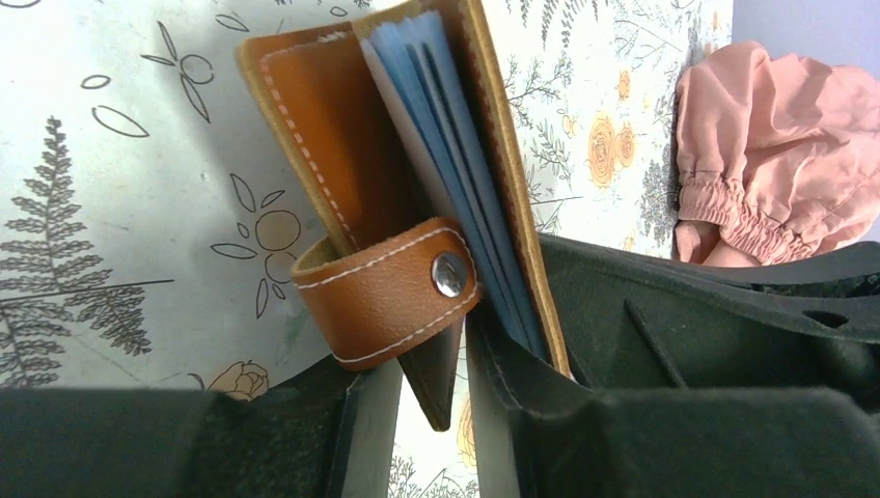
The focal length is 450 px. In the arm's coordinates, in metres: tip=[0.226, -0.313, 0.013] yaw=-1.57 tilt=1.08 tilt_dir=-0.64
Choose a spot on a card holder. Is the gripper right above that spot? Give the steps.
Card holder: pixel (364, 282)
Spot straight below the gripper: (410, 305)
Error right in the image ≈ -0.058 m
Error up in the image ≈ 0.019 m
Image right, in the arm's axes = (cos(yaw), sin(yaw)) = (cos(-1.57), sin(-1.57)) = (0.001, -1.000)
Image up, in the arm's axes = (-sin(yaw), cos(yaw)) = (1.000, 0.001)
Move = error right · image right + error up · image up = -0.058 · (0.001, -1.000) + 0.019 · (1.000, 0.001) = (0.019, 0.058) m
New position = tip + move = (0.226, -0.313) + (0.019, 0.058) = (0.245, -0.255) m
Length of the move = √(0.019² + 0.058²) = 0.061 m
Lined up (within 0.02 m)? 0.061 ≥ 0.02, so no
